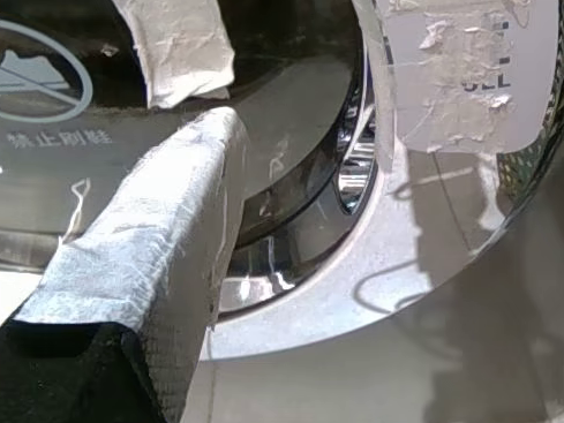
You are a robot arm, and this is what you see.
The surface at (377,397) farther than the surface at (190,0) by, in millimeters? roughly 380 mm
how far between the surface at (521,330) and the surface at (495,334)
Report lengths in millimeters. roughly 20 mm
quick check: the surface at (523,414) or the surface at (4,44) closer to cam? the surface at (4,44)
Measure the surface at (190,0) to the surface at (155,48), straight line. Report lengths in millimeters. roughly 29 mm
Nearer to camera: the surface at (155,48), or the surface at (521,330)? the surface at (155,48)
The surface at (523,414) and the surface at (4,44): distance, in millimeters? roughly 572 mm
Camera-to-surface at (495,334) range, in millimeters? roughly 529 mm
